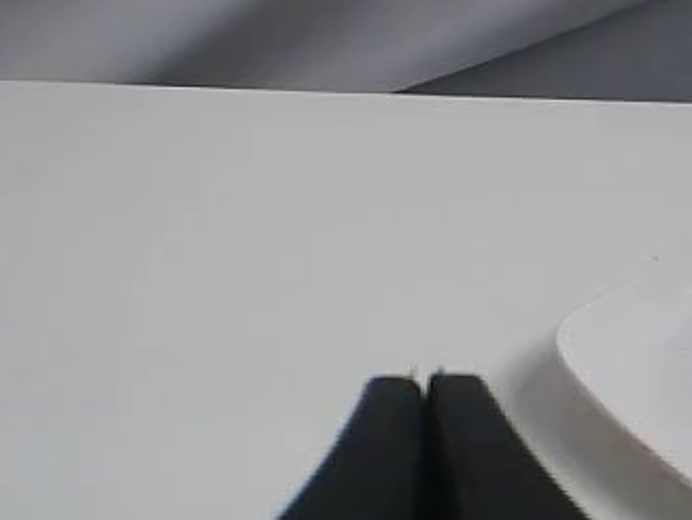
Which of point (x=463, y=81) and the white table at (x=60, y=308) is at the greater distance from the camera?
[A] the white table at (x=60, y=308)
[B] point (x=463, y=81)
[B]
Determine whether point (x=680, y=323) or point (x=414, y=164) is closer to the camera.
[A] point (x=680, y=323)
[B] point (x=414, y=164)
[A]
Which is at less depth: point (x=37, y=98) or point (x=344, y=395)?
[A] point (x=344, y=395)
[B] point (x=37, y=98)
[A]
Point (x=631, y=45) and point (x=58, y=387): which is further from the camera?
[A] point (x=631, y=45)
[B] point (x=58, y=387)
[A]
